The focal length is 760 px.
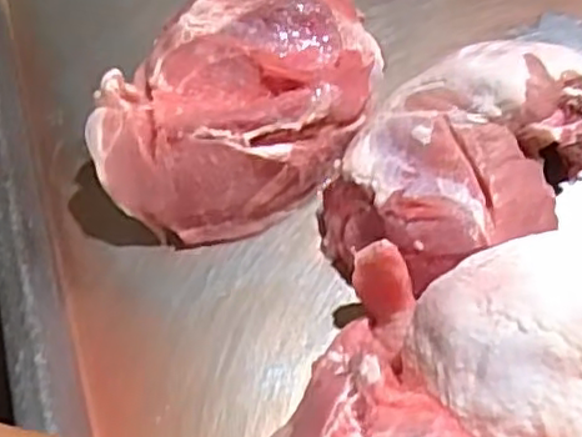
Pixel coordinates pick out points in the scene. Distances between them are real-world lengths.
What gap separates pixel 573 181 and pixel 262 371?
31.1 centimetres

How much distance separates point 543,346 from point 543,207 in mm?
154

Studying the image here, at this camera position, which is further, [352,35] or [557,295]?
[352,35]

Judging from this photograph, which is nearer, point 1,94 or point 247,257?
point 247,257

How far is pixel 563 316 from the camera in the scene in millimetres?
463

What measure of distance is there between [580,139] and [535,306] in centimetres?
20.4

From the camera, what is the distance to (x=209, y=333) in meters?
0.63

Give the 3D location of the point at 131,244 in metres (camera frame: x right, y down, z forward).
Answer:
(-0.134, 0.019, 0.690)

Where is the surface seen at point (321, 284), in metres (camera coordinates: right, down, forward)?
(0.026, 0.052, 0.635)

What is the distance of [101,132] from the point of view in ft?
2.20

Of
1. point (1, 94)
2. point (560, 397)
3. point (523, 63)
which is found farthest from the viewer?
point (1, 94)

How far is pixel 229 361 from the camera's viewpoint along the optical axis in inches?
24.10

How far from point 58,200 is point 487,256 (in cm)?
41.0

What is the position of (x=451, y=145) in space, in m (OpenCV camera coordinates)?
(0.125, -0.057, 0.583)

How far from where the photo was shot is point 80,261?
2.272ft

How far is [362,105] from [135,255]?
237 millimetres

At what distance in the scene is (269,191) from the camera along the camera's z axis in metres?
0.66

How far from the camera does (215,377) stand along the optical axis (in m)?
0.60

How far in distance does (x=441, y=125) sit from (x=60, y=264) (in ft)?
1.13

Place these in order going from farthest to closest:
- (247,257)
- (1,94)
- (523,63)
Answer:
(1,94) → (247,257) → (523,63)

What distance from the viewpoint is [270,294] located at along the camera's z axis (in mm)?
641

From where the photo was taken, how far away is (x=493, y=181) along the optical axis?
0.57 m
